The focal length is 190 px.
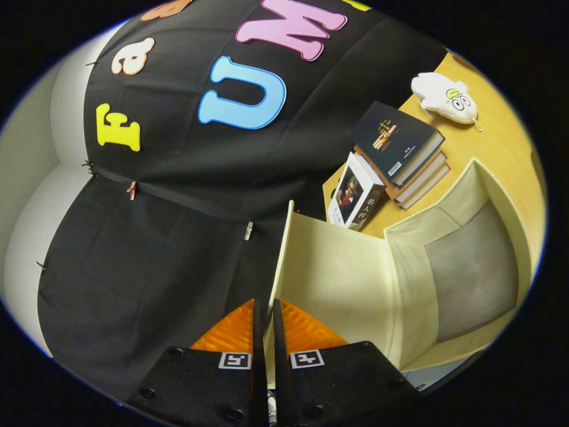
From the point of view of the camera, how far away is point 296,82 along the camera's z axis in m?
0.53

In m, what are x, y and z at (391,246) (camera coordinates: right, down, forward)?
(0.167, 0.056, 0.266)

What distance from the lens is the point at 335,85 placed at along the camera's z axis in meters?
0.52

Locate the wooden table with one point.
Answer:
(498, 142)

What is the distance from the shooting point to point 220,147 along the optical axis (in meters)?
0.74

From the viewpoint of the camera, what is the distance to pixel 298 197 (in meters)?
0.97

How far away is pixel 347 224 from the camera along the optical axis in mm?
560

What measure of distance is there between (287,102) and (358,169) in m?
0.38

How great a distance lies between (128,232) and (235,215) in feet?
1.85

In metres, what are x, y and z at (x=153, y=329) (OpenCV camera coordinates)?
(-0.508, 0.529, 0.505)

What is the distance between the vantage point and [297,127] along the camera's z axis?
2.221 ft

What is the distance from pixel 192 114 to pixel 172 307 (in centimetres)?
90.5

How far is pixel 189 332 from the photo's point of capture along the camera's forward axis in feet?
1.89

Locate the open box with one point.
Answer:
[492, 196]

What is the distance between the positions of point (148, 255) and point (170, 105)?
29.45 inches

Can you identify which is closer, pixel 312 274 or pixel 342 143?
pixel 312 274

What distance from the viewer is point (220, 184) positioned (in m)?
0.88

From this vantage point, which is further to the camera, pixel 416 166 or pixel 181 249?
pixel 181 249

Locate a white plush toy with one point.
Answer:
(444, 97)

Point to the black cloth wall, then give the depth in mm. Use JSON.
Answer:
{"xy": [190, 237], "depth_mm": 843}

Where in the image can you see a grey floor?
[472, 270]

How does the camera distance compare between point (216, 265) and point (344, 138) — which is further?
point (216, 265)
